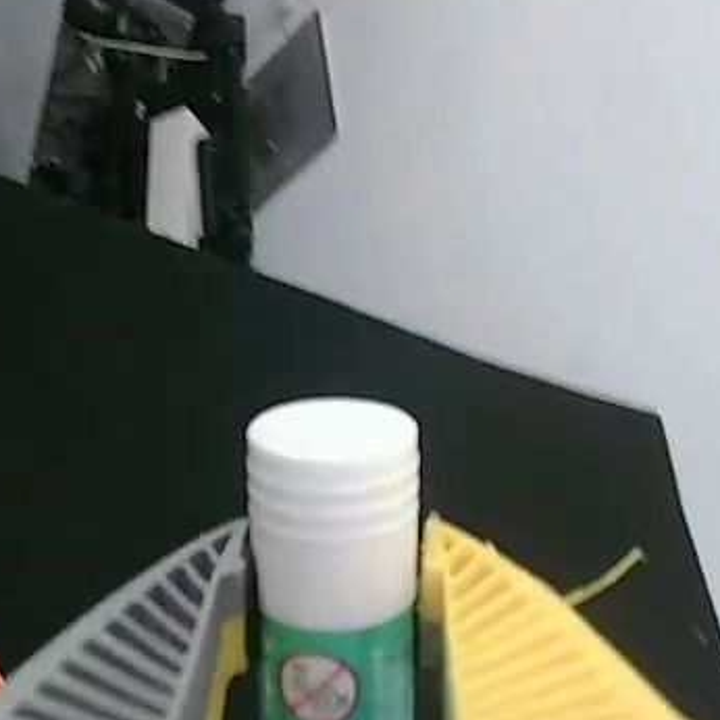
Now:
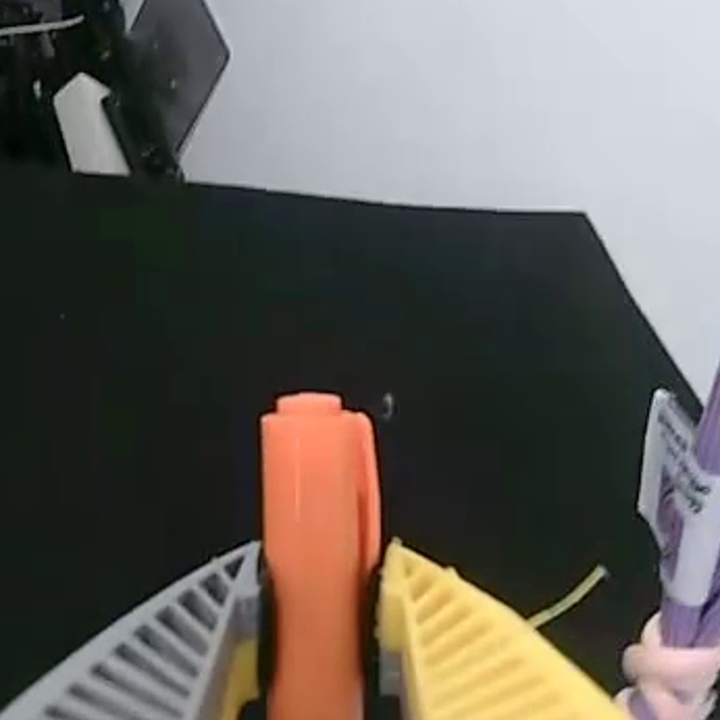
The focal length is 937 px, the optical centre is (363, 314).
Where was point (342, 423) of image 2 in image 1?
moved
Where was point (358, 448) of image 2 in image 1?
moved
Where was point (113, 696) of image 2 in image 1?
on the gripper
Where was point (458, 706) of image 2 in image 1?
on the gripper
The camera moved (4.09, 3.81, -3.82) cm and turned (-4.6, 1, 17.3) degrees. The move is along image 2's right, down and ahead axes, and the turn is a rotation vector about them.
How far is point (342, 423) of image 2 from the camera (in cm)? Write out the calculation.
Match in image 1: it moved, so can't triangulate
Depth ≈ 13.2 cm
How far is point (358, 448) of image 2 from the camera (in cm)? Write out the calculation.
Match in image 1: it moved, so can't triangulate
Depth ≈ 13.2 cm
